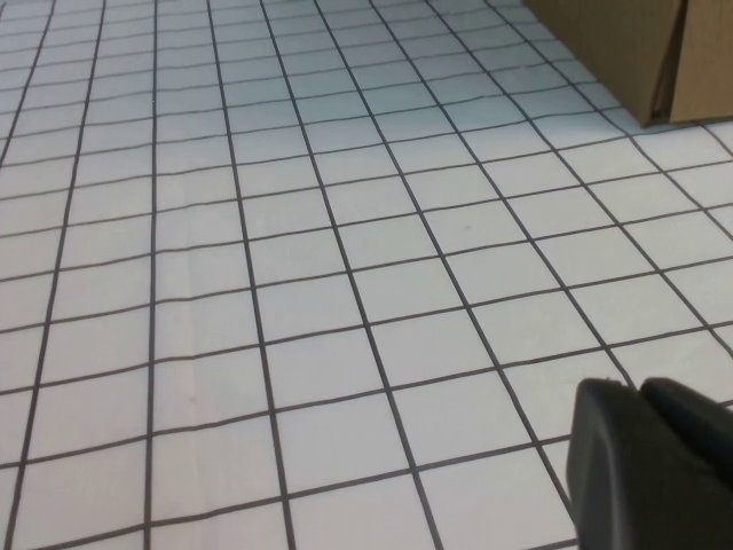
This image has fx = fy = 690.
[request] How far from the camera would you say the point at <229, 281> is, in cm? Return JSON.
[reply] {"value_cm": 34.4}
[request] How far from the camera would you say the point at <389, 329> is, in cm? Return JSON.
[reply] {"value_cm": 31.6}
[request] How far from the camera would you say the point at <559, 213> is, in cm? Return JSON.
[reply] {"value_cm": 37.1}
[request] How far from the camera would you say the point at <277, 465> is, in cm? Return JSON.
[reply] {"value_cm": 26.3}
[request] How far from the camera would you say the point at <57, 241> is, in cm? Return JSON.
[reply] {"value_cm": 37.1}
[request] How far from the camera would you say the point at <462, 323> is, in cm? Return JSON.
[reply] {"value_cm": 31.4}
